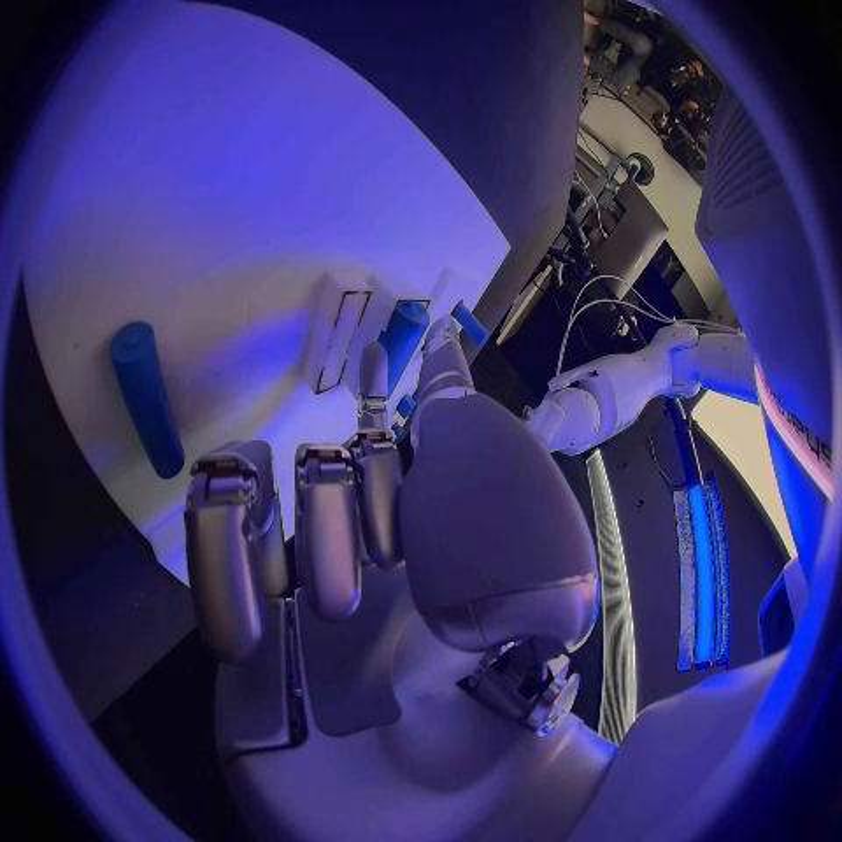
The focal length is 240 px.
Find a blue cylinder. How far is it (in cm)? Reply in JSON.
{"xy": [411, 320], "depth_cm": 12.5}
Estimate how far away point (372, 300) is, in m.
0.110
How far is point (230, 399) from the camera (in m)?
0.090
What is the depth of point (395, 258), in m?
0.124
